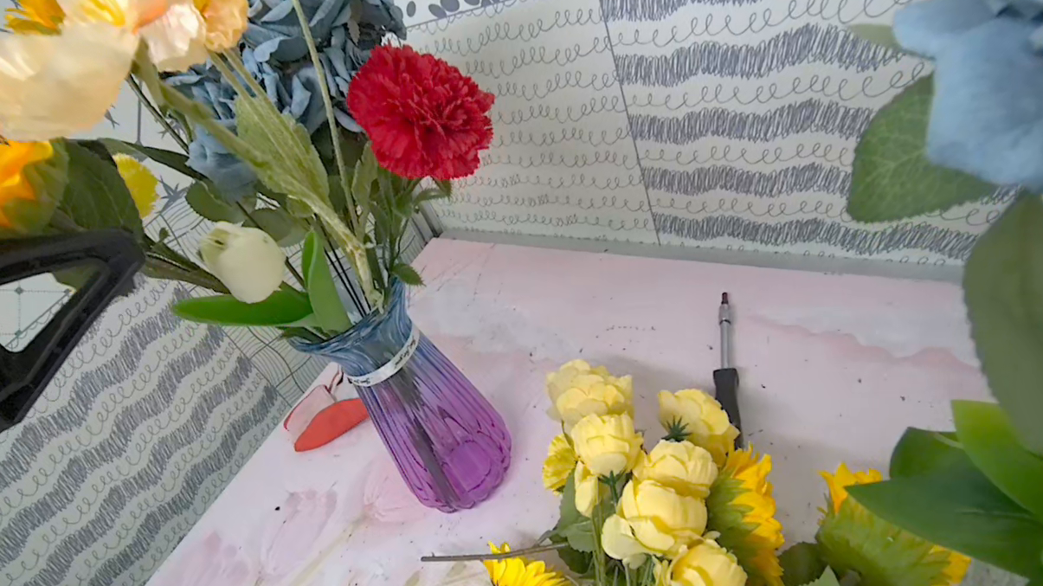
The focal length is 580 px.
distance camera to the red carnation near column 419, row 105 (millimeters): 278
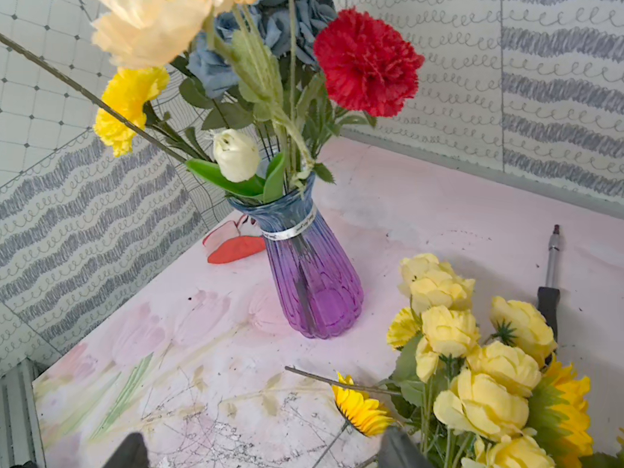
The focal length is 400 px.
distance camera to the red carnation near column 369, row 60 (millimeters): 254
